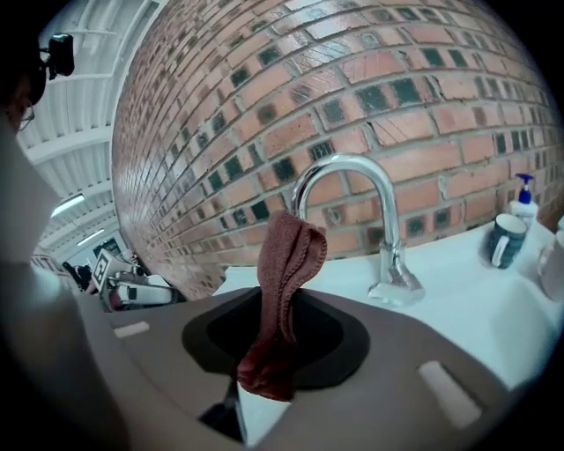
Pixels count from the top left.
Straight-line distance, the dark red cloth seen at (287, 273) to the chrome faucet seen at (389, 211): 16.5 cm.
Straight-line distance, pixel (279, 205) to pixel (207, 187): 23.6 cm.
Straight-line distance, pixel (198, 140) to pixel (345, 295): 53.6 cm.
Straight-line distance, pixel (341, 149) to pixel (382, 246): 17.9 cm.
